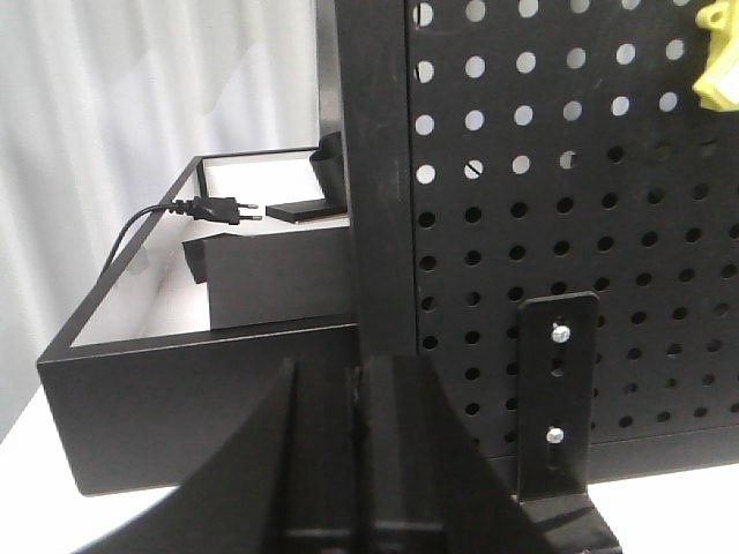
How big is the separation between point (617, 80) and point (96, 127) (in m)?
0.83

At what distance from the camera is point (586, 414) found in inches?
8.98

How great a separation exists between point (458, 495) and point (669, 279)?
0.583 ft

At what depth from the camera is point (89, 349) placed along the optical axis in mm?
246

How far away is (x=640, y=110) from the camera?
187mm

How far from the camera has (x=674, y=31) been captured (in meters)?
0.18

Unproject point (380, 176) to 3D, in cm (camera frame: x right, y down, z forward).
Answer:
(0.7, -2.5, 18.3)

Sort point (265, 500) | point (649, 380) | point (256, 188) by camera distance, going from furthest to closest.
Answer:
point (256, 188) → point (649, 380) → point (265, 500)

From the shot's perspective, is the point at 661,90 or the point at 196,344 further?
the point at 196,344

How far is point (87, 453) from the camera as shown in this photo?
255mm

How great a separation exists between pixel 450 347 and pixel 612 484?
0.353 feet

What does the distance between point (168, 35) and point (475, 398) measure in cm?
81.1

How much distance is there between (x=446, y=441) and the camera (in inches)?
3.21

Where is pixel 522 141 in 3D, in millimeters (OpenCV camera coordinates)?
(54, -36, 187)

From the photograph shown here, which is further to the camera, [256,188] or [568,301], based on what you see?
[256,188]

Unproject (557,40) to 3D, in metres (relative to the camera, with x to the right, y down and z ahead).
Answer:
(0.061, -0.065, 0.176)

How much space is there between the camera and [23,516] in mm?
250

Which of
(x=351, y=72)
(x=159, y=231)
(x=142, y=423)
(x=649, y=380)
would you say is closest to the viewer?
(x=351, y=72)

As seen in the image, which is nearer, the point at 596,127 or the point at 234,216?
the point at 596,127

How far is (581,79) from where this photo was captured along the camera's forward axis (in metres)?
0.18

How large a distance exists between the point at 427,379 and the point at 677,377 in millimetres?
178

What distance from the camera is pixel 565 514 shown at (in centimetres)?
23.3

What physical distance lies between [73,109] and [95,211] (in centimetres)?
16.0
